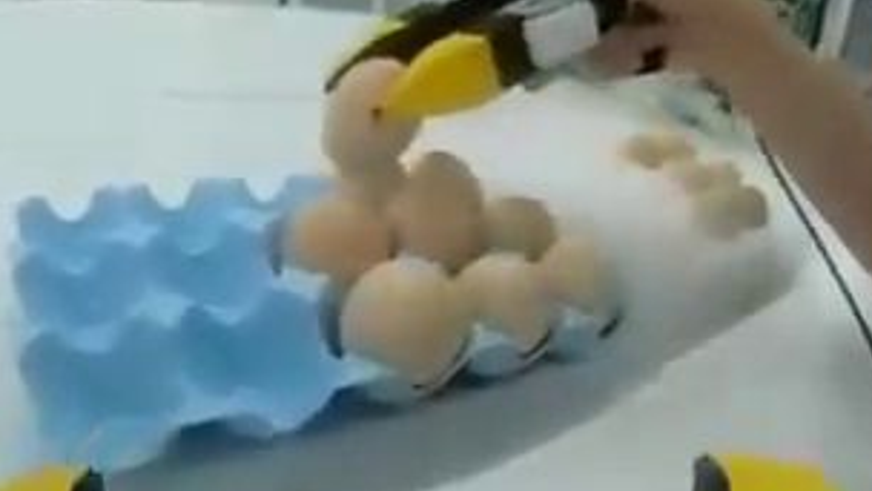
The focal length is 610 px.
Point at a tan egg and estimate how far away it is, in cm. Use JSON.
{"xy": [405, 320], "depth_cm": 18.2}
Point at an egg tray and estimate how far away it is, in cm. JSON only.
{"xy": [170, 323], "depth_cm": 17.3}
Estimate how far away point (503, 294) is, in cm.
20.6
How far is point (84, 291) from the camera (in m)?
0.199
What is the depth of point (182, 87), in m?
0.536
